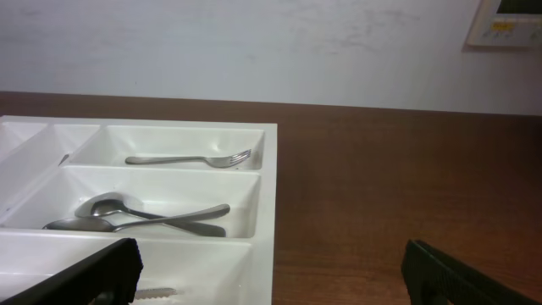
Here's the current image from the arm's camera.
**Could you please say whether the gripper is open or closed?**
The gripper is open, with its two fingers apart.

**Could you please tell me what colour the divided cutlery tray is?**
The divided cutlery tray is white.

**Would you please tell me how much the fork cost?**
I'm sorry, but I can't tell from the photo how much the fork cost.

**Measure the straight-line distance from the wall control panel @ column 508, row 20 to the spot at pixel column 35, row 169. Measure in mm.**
Around 820 millimetres.

